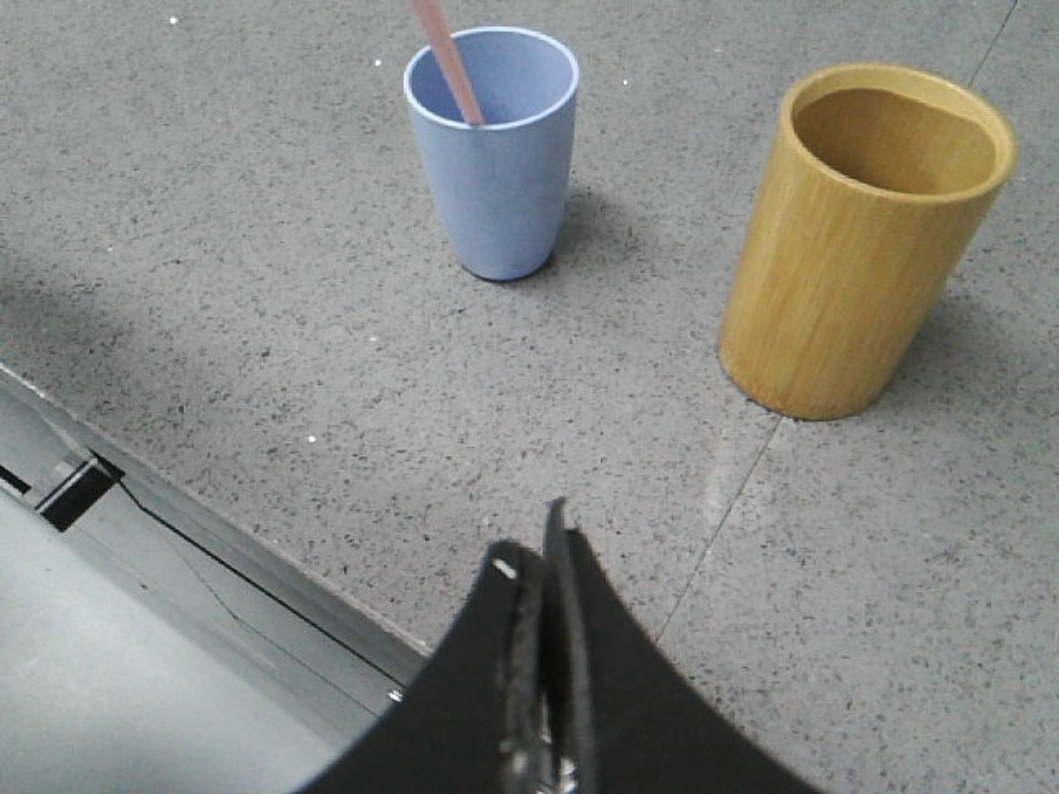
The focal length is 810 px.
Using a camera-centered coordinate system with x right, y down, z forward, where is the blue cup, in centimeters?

-1.1, -9.0, 36.2

